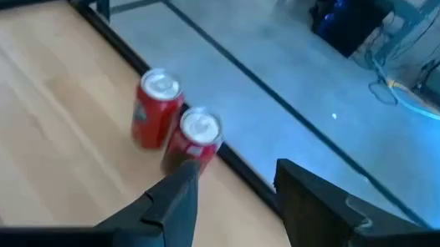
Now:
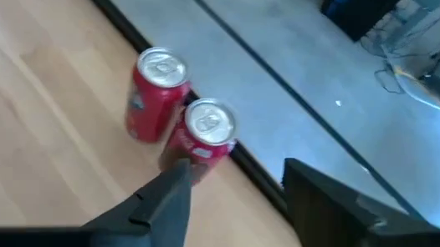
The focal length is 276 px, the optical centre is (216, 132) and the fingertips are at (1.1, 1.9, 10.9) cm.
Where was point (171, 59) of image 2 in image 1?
[167, 77]
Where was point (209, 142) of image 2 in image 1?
[200, 142]
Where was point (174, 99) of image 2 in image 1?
[171, 110]
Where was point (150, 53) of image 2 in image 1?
[151, 74]
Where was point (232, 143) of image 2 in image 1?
[219, 142]
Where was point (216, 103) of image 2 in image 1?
[205, 110]
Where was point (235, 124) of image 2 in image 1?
[221, 127]
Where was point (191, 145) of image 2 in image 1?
[186, 145]
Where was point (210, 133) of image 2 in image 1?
[200, 134]
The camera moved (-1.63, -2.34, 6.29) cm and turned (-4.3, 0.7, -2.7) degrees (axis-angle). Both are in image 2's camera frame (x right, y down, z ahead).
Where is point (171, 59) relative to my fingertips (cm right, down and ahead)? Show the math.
Match in image 1: (167, 77)
Lens distortion: small
With the camera's turn undone = (167, 77) rotated by (4.3, -0.7, 2.7) degrees = (166, 53)
Disparity in y = 53 − 59 = -6 px, too small to triangulate
Estimated depth ≈ 29.2 cm
Right of the camera ≈ -4.9 cm
Down from the camera ≈ -7.8 cm
Offset = (right, down, depth) − fingertips = (-4.9, -7.8, 29.2) − (1.1, 1.9, 10.9) = (-6.0, -9.7, 18.3) cm
Would closing now pinch that exact spot? no
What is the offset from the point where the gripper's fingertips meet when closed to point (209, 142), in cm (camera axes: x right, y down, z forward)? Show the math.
Match in image 1: (200, 142)
Lens distortion: small
With the camera's turn undone = (200, 142) rotated by (4.3, -0.7, 2.7) degrees = (197, 120)
Disparity in y = 120 − 142 = -22 px
Pixels from centre = 120 − 132 = -12 px
Depth = (focal length × move down − pixels from centre × move ahead) ÷ disparity = (276 × (-2.34) − (-12) × 6.29) ÷ (-22) = (-645.84 − (-75.48)) ÷ (-22) = -570.36 ÷ (-22) = 25.9 cm
Right of the camera = (x − centre x) × depth ÷ focal length = (209 − 216) × 25.9 ÷ 276 = -0.7 cm
Down from the camera = (y − centre y) × depth ÷ focal length = (142 − 132) × 25.9 ÷ 276 = 0.9 cm
Offset = (right, down, depth) − fingertips = (-0.7, 0.9, 25.9) − (1.1, 1.9, 10.9) = (-1.8, -1.0, 15.0) cm
Would closing now pinch that exact spot? no
